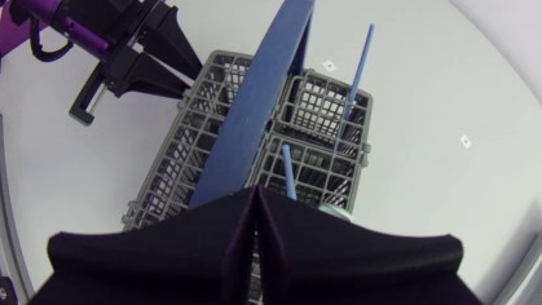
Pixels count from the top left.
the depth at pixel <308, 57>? Approximately 40.2 centimetres.
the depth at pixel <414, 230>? Approximately 31.6 centimetres.
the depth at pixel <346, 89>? Approximately 24.2 centimetres.
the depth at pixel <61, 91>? Approximately 36.2 centimetres.
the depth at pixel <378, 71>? Approximately 40.0 centimetres.
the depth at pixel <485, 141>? Approximately 36.5 centimetres.
